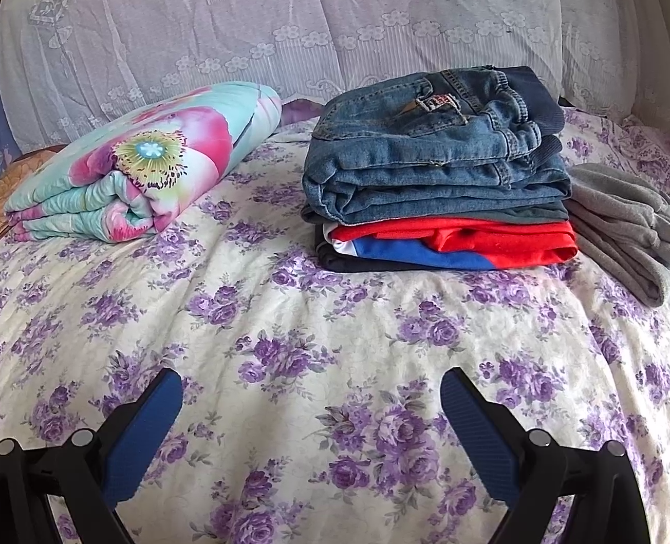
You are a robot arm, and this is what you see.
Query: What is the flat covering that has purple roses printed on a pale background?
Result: A floral bedsheet
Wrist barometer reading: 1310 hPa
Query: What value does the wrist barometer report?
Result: 1310 hPa
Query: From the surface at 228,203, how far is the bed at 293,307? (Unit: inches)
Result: 8.3
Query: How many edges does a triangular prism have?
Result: Nine edges
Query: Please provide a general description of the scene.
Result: Several folded fabric items rest on a surface covered with a floral cloth, including a stack of clothing and a brightly patterned bundle. A pale lace-like fabric hangs in the background. The two jaws of a gripper are visible at the lower edge of the view.
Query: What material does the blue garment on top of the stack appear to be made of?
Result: It appears to be made of denim.
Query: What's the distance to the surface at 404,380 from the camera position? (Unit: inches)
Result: 7.1
